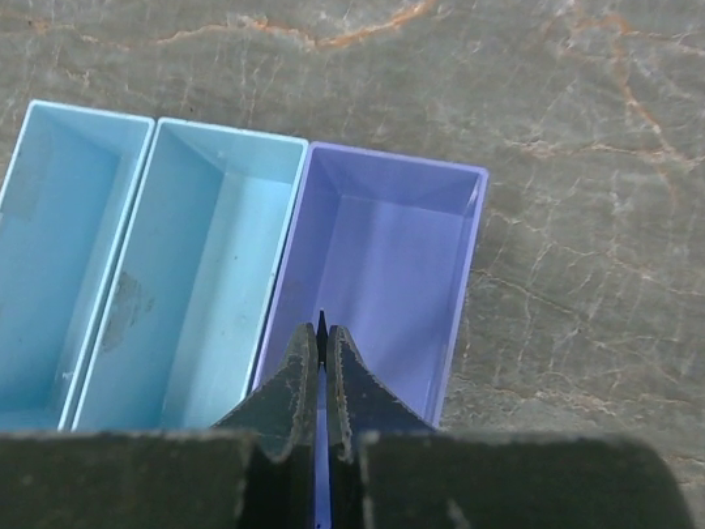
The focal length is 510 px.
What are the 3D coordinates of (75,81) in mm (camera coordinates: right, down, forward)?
(-183, -121, 327)

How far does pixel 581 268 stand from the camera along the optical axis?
0.853ft

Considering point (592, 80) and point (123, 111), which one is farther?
point (123, 111)

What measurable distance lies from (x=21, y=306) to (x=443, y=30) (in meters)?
0.276

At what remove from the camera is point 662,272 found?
254 millimetres

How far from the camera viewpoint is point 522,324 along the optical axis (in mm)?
260

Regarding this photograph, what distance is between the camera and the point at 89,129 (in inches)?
10.30

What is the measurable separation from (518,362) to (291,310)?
0.118 meters

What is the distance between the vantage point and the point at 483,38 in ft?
0.941

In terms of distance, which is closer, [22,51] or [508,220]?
[508,220]

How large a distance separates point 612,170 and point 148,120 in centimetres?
23.0

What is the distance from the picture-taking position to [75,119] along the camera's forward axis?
25.0 centimetres

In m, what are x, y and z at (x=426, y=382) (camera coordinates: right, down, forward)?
(0.037, 0.059, 0.260)

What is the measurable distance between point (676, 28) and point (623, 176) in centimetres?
8.5

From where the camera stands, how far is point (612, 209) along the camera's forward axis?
26.2cm

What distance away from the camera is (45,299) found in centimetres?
27.4

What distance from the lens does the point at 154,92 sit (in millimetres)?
316

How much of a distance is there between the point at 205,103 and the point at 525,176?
7.55 inches

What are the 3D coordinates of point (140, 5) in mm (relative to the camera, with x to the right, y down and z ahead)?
(-140, -170, 328)

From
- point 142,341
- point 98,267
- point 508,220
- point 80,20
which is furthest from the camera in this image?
point 80,20

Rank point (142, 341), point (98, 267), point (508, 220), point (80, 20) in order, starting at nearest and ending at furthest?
point (142, 341) < point (508, 220) < point (98, 267) < point (80, 20)

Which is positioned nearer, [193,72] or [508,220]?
[508,220]

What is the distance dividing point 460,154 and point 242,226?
0.127 m
